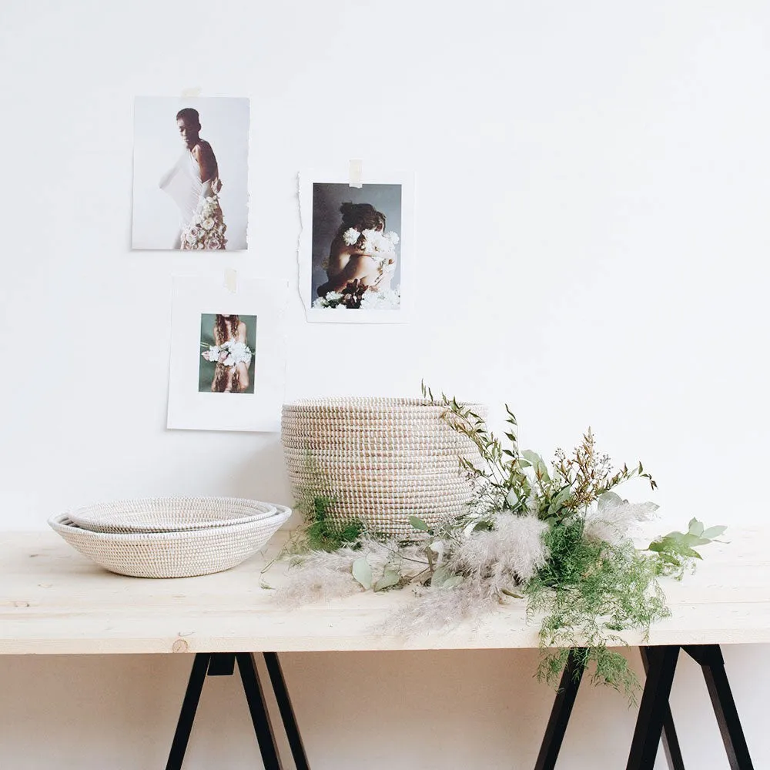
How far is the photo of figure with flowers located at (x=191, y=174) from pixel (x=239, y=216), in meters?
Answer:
0.13 m.
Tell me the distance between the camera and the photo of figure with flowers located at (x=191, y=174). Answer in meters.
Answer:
2.16 m.
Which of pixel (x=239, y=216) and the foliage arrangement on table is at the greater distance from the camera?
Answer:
Pixel (x=239, y=216).
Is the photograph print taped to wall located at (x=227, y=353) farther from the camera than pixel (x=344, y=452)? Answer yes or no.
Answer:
Yes.
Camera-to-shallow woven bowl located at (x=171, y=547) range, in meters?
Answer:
1.67 m.
